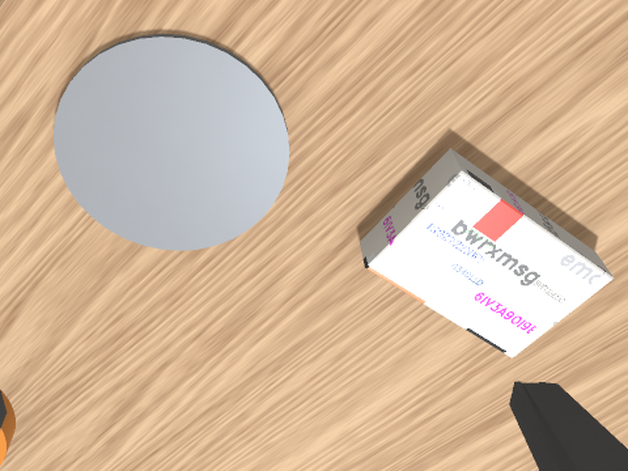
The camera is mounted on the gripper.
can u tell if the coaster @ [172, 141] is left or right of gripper From what I can see, left.
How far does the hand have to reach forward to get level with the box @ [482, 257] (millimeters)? About 166 mm along the axis.
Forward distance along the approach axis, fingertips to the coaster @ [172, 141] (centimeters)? 18.5 cm along the approach axis.
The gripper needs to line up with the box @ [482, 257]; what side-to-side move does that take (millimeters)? Looks like 100 mm right.
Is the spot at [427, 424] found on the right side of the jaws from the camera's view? yes
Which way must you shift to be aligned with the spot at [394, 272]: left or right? That's right.
